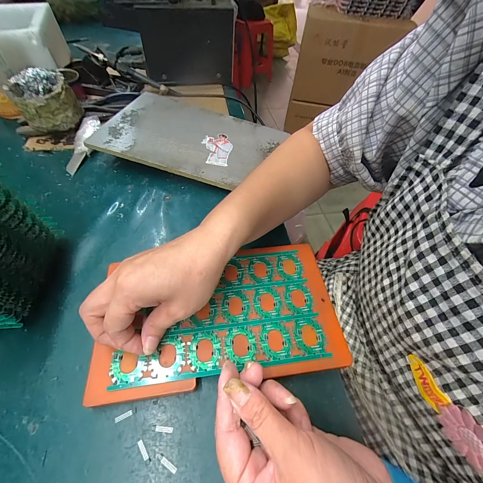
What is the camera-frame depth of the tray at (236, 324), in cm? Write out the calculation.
Opposite edges: (83, 398), (351, 355)
True size across the view: about 28.3 cm
Apparent size = sqrt((351 - 83)^2 + (398 - 355)^2) = 271 px
Focal length: about 250 px
Distance from the camera = focal length * true size / apparent size = 250 * 28.3 / 271 = 26.1 cm
